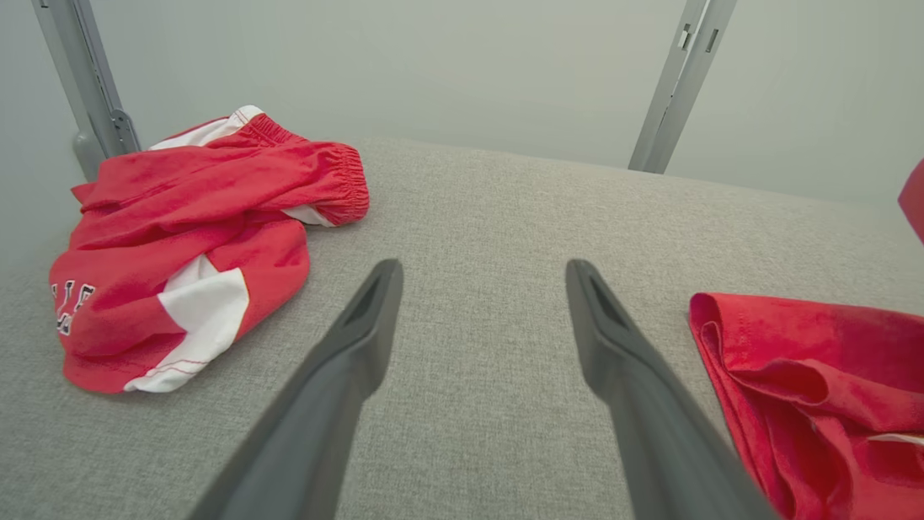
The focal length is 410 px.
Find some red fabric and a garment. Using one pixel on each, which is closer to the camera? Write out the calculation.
Red fabric: pixel (830, 373), depth ≈ 18.7 cm
Garment: pixel (183, 264), depth ≈ 21.7 cm
Depths: 18.7 < 21.7
Closer to the camera: red fabric
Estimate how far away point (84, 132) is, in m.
0.639
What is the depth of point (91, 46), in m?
0.672
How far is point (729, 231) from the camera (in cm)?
35.5
